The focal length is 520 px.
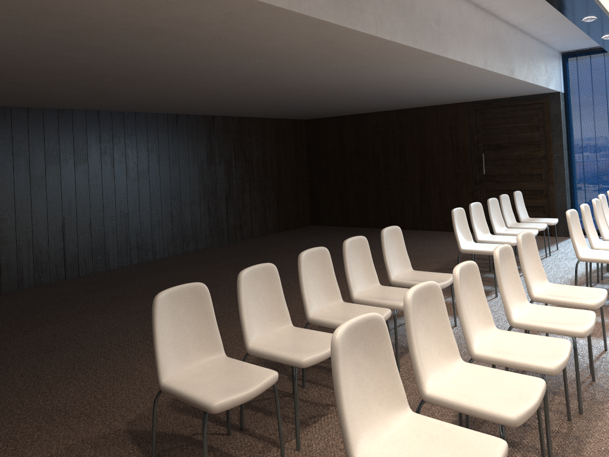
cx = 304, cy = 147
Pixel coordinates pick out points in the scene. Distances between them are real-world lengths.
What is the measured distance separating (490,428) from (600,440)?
1.78ft

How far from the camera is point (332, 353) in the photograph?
1955 mm

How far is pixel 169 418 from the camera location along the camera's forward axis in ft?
10.6

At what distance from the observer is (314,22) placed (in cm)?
348

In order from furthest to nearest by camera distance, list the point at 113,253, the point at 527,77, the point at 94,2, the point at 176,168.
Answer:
the point at 176,168 → the point at 113,253 → the point at 527,77 → the point at 94,2

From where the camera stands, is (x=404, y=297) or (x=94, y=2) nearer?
(x=404, y=297)

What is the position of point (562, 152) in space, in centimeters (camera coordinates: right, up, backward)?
(437, -8, -882)

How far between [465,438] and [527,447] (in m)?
1.02

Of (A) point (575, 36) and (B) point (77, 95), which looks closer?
(B) point (77, 95)

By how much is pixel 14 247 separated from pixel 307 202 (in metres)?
6.41

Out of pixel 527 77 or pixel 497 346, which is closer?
pixel 497 346

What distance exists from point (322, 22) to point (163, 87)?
306 centimetres

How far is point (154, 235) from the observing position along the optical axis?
8.72 m

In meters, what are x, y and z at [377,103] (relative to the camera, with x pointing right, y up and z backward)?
(1.30, 0.79, -9.28)

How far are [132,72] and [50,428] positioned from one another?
304cm

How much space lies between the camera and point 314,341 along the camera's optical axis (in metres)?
3.12

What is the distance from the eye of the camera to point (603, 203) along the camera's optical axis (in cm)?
674

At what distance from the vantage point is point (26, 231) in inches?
280

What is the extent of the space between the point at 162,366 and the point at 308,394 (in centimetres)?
121

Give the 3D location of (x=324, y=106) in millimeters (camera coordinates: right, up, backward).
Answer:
(352, 738, -9214)

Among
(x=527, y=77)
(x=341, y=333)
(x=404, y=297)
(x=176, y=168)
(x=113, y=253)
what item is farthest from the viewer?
(x=176, y=168)

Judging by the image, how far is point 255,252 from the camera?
29.1 ft

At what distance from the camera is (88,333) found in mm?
4962
